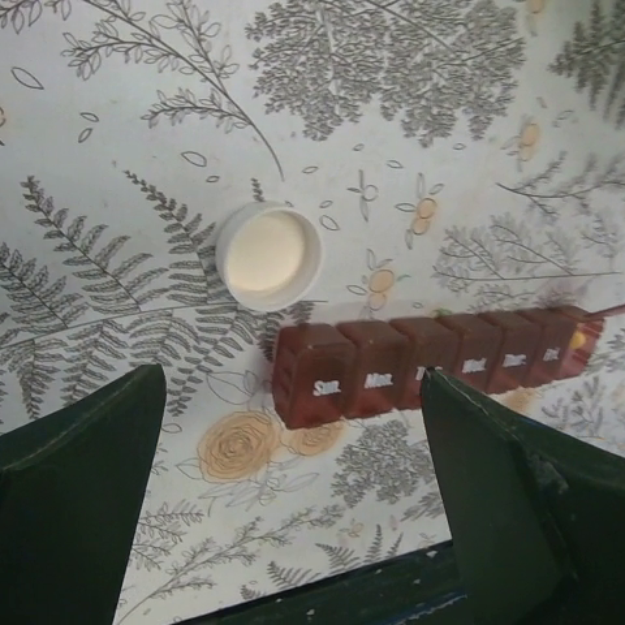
Q: Before grasping the dark red pill organiser at (354, 370), does the gripper need to go left?
A: nope
Q: In the left-right direction, how far is the small white cap at (268, 248) from the fingers? I need it in cm. Round it.
A: 1 left
Q: How much farther forward along the approach axis is the small white cap at (268, 248) than the fingertips? I need it in cm. Round it.
A: 6
Q: What's the depth of the dark red pill organiser at (354, 370) in this frame? I need it in cm. Round it.
A: 21
